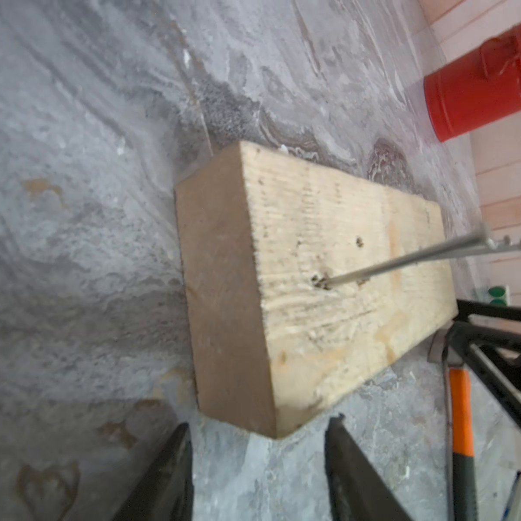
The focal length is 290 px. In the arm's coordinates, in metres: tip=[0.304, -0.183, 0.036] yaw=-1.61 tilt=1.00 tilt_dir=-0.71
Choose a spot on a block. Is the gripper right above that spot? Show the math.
Block: pixel (279, 221)
Going straight down, the gripper lands at: (220, 420)
Gap right in the picture ≈ -0.010 m (measured parallel to the ground, though from here the point appears right of the landing spot)
Gap up in the picture ≈ 0.060 m
Picture right, in the arm's axes = (cos(yaw), sin(yaw)) = (cos(-1.61), sin(-1.61)) = (-0.039, -0.999)
Picture up, in the arm's axes = (-sin(yaw), cos(yaw)) = (0.999, -0.039)
Move = gap right * picture right + gap up * picture up = -0.010 * (-0.039, -0.999) + 0.060 * (0.999, -0.039) = (0.060, 0.008) m
Goal = tip + move = (0.304, -0.183) + (0.060, 0.008) = (0.364, -0.175) m
Distance to move = sqrt(0.060^2 + 0.008^2) = 0.061 m
Lined up (within 0.02 m)? 0.061 >= 0.02, so no
